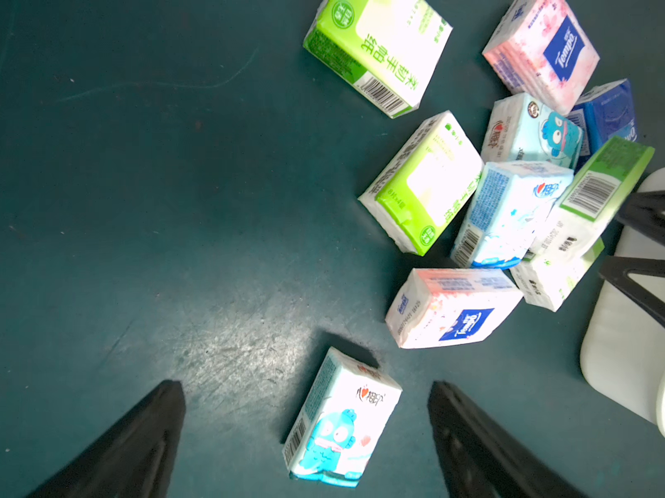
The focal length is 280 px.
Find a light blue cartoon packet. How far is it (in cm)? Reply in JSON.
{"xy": [351, 400], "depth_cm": 17.5}
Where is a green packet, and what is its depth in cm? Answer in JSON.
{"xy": [379, 40], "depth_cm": 15.2}
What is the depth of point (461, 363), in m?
0.233
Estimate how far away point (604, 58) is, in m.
0.240
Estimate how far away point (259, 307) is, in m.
0.177
